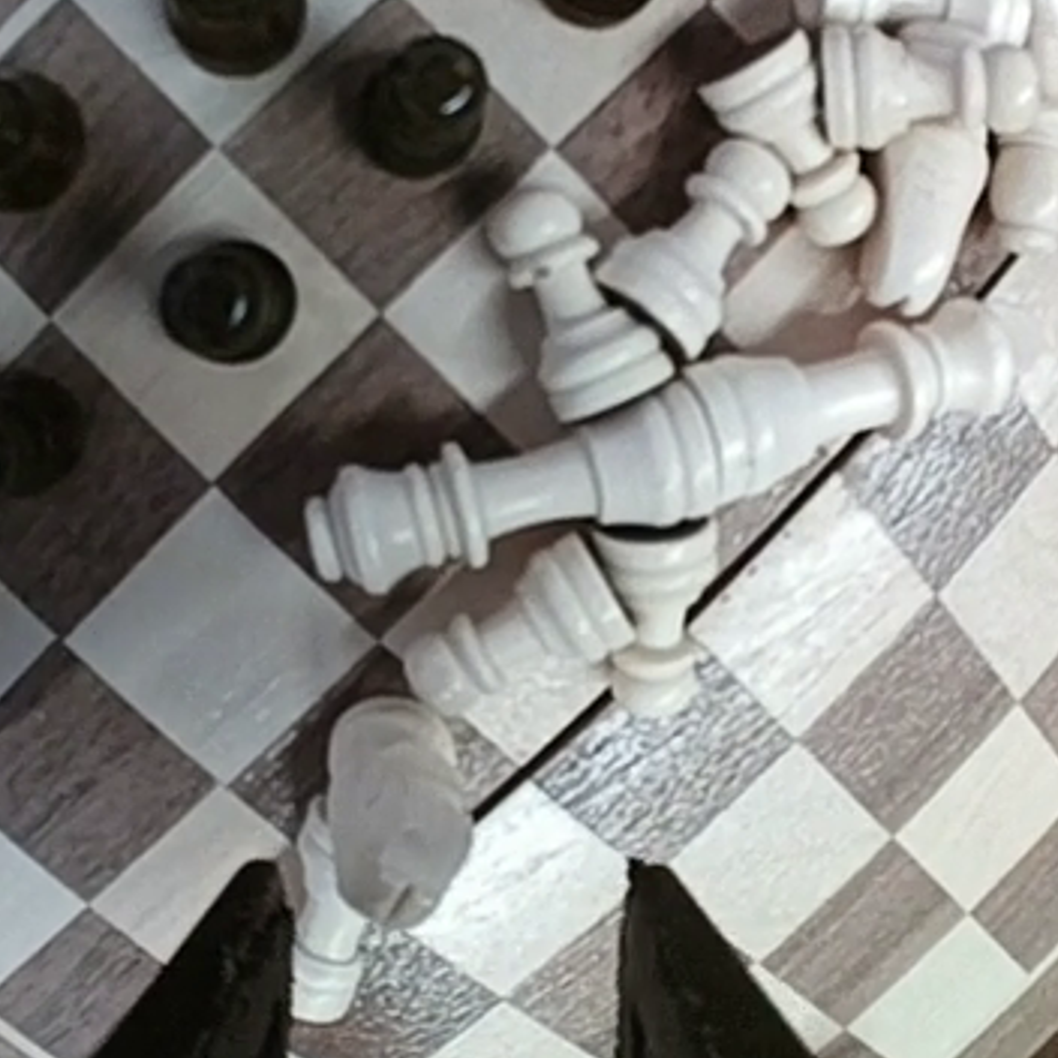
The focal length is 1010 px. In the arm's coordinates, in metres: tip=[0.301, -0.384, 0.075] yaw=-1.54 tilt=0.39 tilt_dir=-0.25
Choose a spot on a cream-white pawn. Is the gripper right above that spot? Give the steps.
Cream-white pawn: pixel (563, 614)
Going straight down, the gripper lands at: (455, 896)
Offset right in the picture ≈ 0.015 m
Offset up in the picture ≈ 0.025 m
Picture right, in the arm's axes = (cos(yaw), sin(yaw)) = (cos(-1.54), sin(-1.54)) = (0.031, -1.000)
Picture up, in the arm's axes = (-sin(yaw), cos(yaw)) = (1.000, 0.031)
Move = offset right × picture right + offset up × picture up = 0.015 × (0.031, -1.000) + 0.025 × (1.000, 0.031) = (0.025, -0.014) m
New position = tip + move = (0.301, -0.384) + (0.025, -0.014) = (0.326, -0.398) m
Length of the move = √(0.025² + (-0.014)²) = 0.029 m
Lined up (within 0.02 m)? 0.029 ≥ 0.02, so no
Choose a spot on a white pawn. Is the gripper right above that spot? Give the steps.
White pawn: pixel (605, 359)
Going straight down, the gripper lands at: (455, 896)
Offset right in the picture ≈ 0.019 m
Offset up in the picture ≈ 0.055 m
Picture right, in the arm's axes = (cos(yaw), sin(yaw)) = (cos(-1.54), sin(-1.54)) = (0.031, -1.000)
Picture up, in the arm's axes = (-sin(yaw), cos(yaw)) = (1.000, 0.031)
Move = offset right × picture right + offset up × picture up = 0.019 × (0.031, -1.000) + 0.055 × (1.000, 0.031) = (0.056, -0.017) m
New position = tip + move = (0.301, -0.384) + (0.056, -0.017) = (0.357, -0.401) m
Length of the move = √(0.056² + (-0.017)²) = 0.059 m
Lined up (within 0.02 m)? 0.059 ≥ 0.02, so no
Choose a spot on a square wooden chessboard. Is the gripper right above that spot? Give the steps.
Square wooden chessboard: pixel (1017, 644)
Going straight down, the gripper lands at: (455, 896)
Offset right in the picture ≈ 0.096 m
Offset up in the picture ≈ 0.009 m
Picture right, in the arm's axes = (cos(yaw), sin(yaw)) = (cos(-1.54), sin(-1.54)) = (0.031, -1.000)
Picture up, in the arm's axes = (-sin(yaw), cos(yaw)) = (1.000, 0.031)
Move = offset right × picture right + offset up × picture up = 0.096 × (0.031, -1.000) + 0.009 × (1.000, 0.031) = (0.012, -0.096) m
New position = tip + move = (0.301, -0.384) + (0.012, -0.096) = (0.313, -0.480) m
Length of the move = √(0.012² + (-0.096)²) = 0.097 m
Lined up (within 0.02 m)? 0.097 ≥ 0.02, so no
